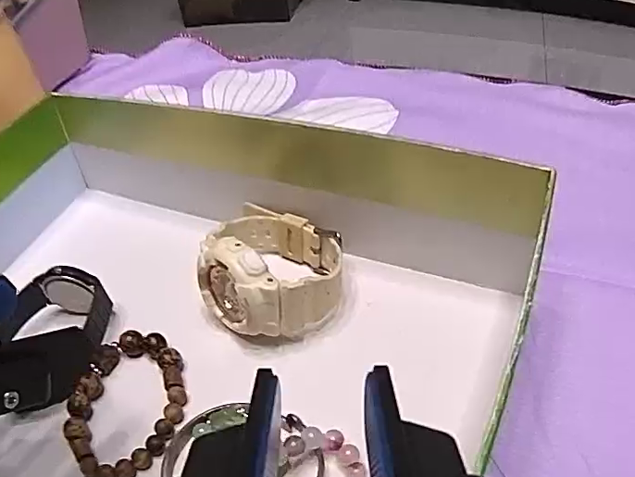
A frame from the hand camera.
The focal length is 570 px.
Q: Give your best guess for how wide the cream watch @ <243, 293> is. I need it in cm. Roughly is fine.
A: 6 cm.
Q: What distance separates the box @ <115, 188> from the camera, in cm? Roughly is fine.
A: 33 cm.
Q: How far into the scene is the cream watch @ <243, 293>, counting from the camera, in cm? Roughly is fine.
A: 23 cm.
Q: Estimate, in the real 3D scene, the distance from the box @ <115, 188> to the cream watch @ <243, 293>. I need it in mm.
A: 153 mm.
